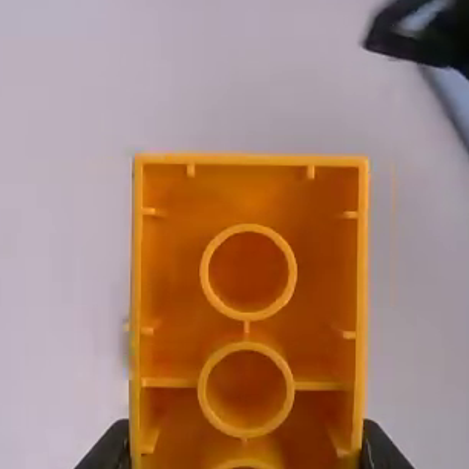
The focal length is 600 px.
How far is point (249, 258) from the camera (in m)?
0.090
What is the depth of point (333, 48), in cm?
53.4
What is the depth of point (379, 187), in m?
0.492
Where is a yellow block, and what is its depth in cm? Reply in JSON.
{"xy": [249, 324], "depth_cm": 8.9}
